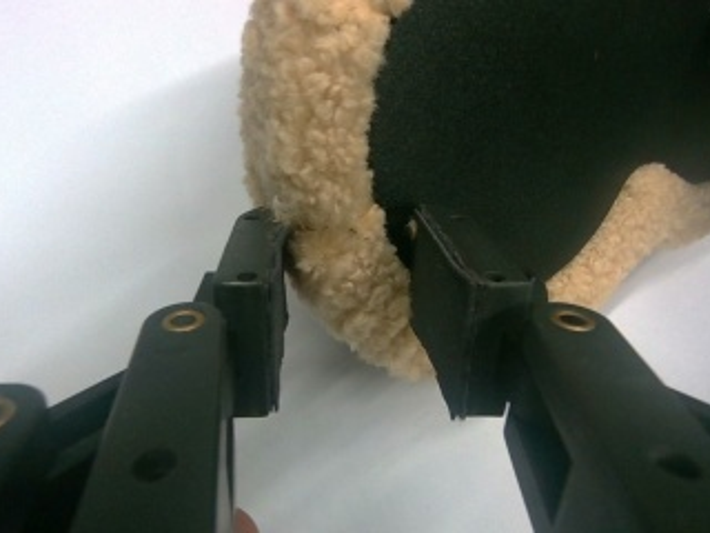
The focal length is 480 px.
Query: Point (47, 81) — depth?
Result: I'd estimate 15.6 cm.
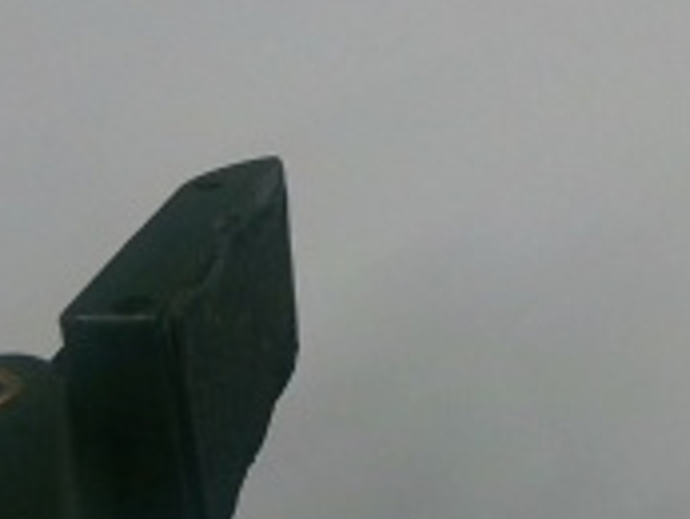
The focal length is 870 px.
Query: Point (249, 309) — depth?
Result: I'd estimate 9.4 cm.
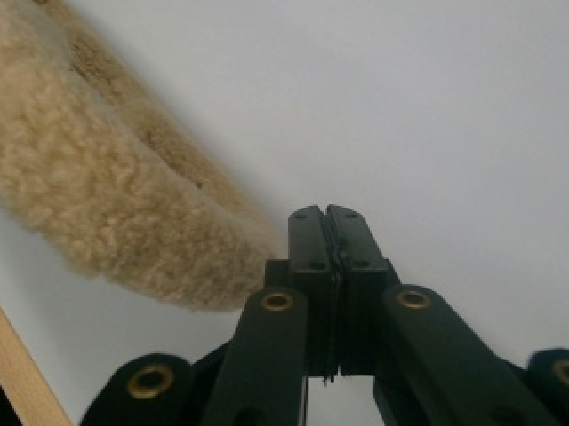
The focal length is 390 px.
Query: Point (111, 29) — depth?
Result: I'd estimate 28.3 cm.
